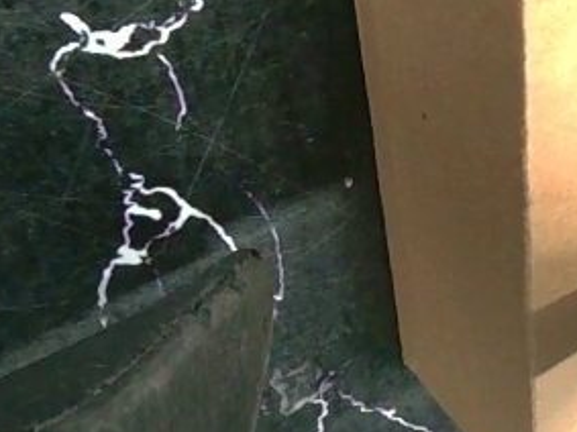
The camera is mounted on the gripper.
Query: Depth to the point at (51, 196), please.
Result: 0.147m
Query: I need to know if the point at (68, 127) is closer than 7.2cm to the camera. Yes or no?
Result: no
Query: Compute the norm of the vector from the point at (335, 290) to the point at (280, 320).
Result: 0.012m
